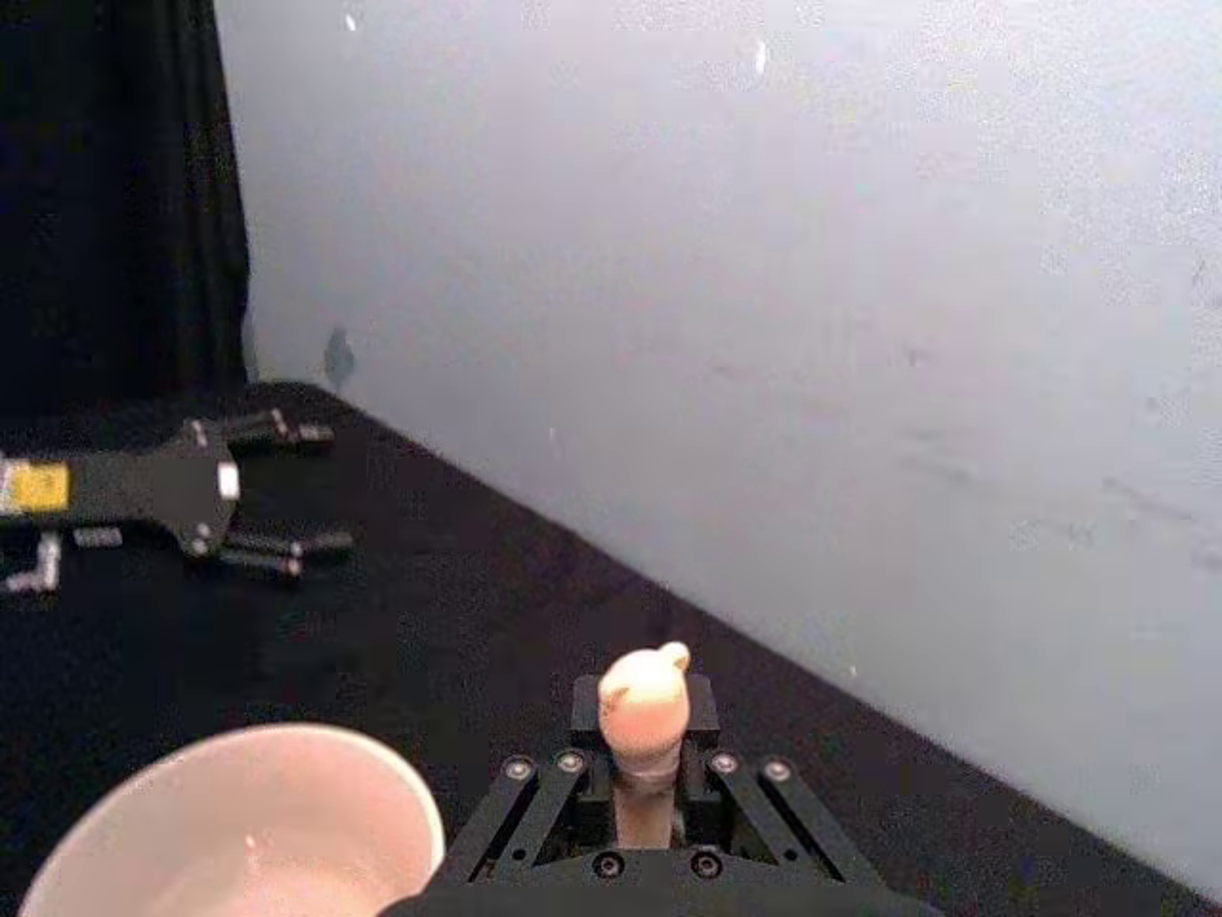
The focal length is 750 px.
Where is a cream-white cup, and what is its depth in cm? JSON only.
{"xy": [298, 820], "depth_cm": 31.5}
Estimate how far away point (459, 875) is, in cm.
10.6
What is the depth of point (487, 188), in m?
0.602
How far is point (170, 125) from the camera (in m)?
0.819
